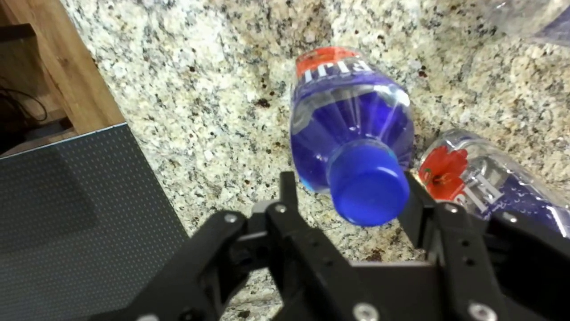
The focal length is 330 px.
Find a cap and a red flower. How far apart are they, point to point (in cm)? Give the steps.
Cap: at (367, 177), depth ≈ 12.0 cm
Red flower: at (444, 165), depth ≈ 27.3 cm
Gap in the image plane ≈ 10.2 cm
Depth gap = 27.3 − 12.0 = 15.3 cm
Straight-line distance = √(gap in the image plane² + depth gap²) = √(10.2² + 15.3²) = 18.4 cm
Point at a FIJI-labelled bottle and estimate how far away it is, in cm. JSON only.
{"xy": [535, 19], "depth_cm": 25.1}
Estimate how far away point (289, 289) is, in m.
0.10
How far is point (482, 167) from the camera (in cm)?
24.1
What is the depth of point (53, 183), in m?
1.36
